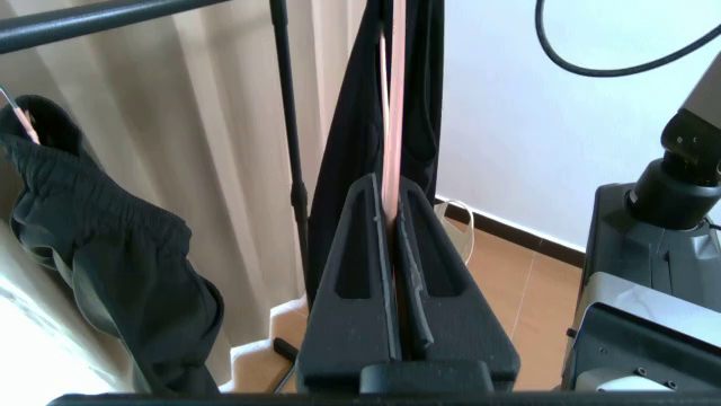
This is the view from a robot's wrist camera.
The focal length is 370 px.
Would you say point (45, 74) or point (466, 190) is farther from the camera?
That's point (466, 190).
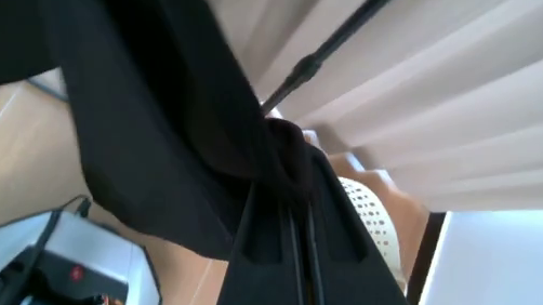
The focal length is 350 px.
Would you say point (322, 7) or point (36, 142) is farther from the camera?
That's point (36, 142).
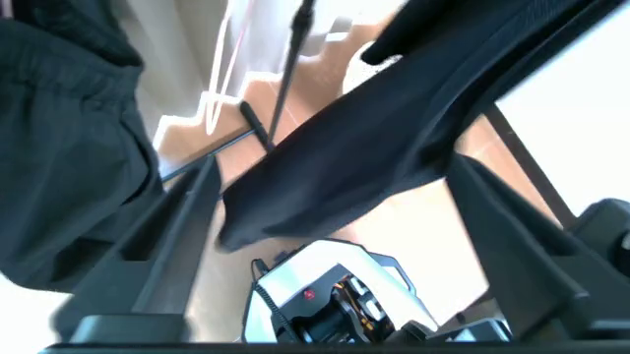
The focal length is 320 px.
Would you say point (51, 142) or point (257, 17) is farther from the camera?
That's point (257, 17).
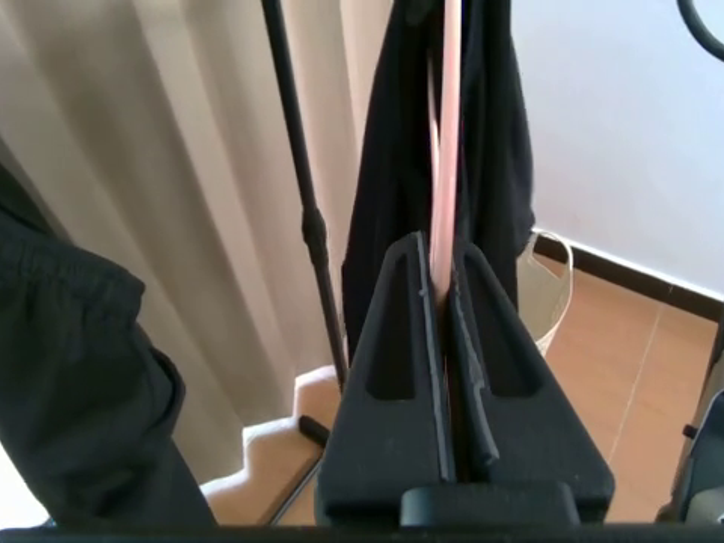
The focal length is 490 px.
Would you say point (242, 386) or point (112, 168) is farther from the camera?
That's point (242, 386).
